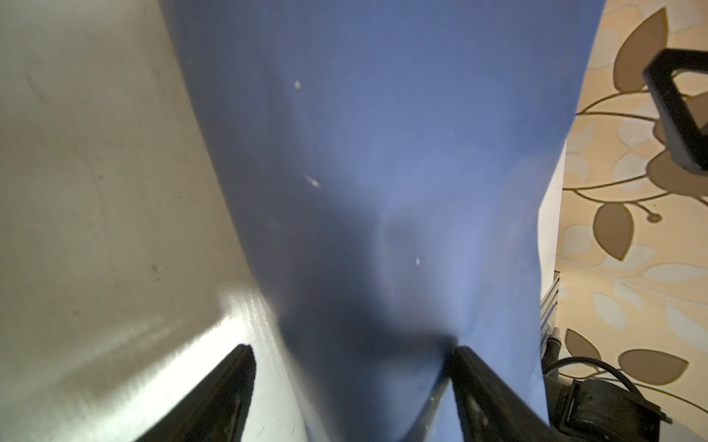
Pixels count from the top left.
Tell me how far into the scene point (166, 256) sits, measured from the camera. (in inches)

~3.7 inches

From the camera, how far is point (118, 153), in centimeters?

~8.1 centimeters

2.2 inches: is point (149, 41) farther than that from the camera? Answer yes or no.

yes

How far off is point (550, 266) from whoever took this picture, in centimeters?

~50.1 centimeters

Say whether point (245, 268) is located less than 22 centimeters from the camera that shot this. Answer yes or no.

yes

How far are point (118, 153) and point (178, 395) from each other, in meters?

~0.091 meters

